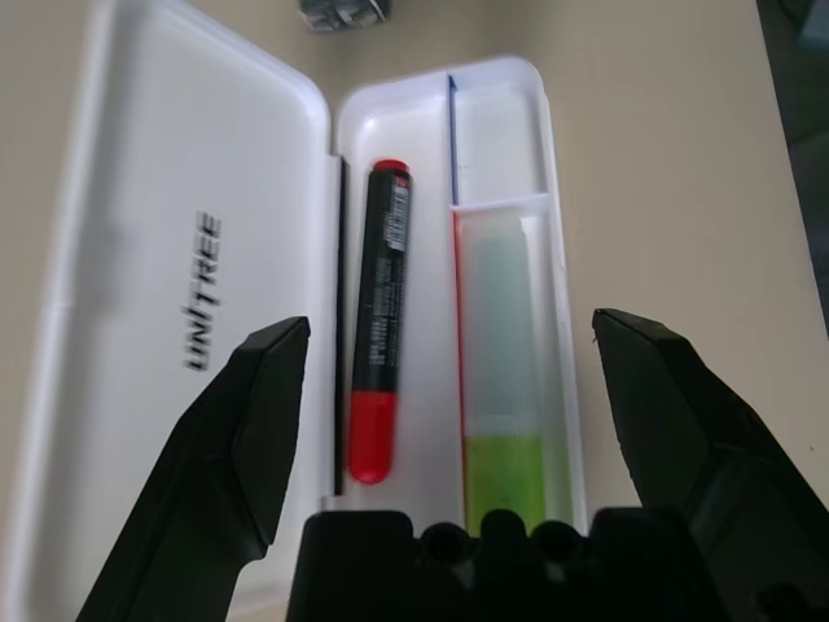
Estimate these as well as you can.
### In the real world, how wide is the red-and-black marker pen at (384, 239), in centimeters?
1.6 cm

